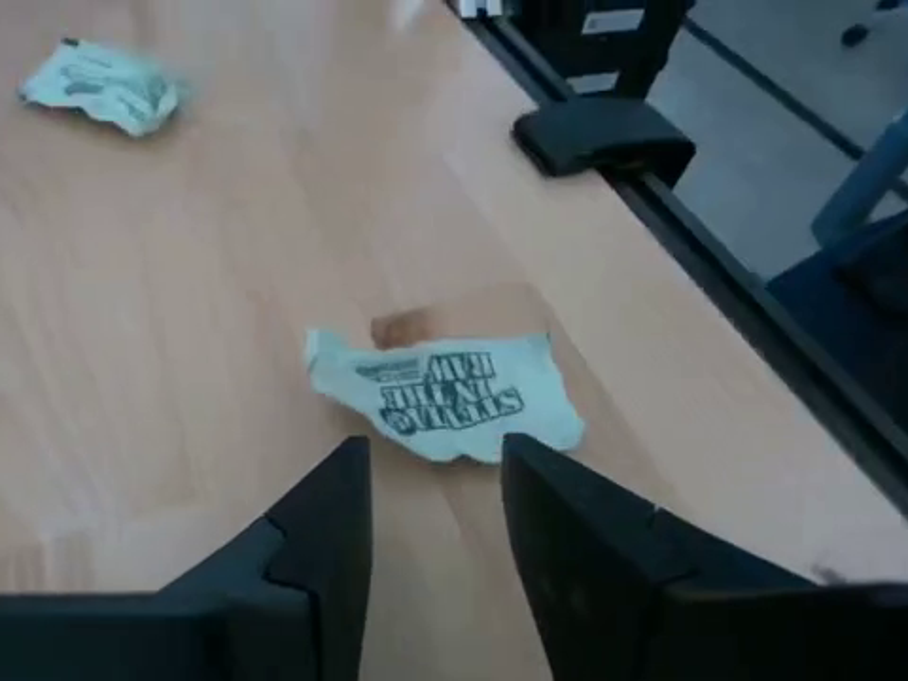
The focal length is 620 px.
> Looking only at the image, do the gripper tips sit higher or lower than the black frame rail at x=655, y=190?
lower
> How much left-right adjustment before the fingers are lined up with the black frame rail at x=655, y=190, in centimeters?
right 7.1 centimeters
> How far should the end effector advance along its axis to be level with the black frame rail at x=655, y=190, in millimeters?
roughly 87 millimeters
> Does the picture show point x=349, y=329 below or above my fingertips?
above
